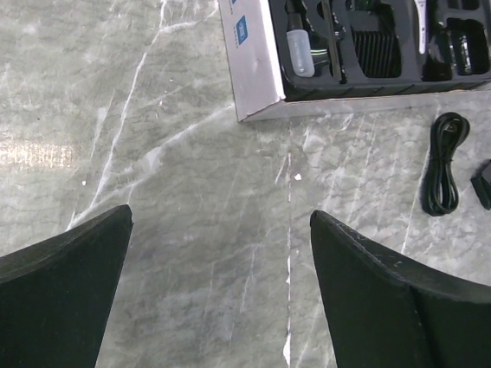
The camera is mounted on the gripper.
end effector tip to the wedge-shaped guard at (488, 183) distance	0.380 meters.
the box at (256, 61) sideways distance from gripper	Right by 0.020 meters.
fingertips to the box at (256, 61) along approach axis	0.120 meters.
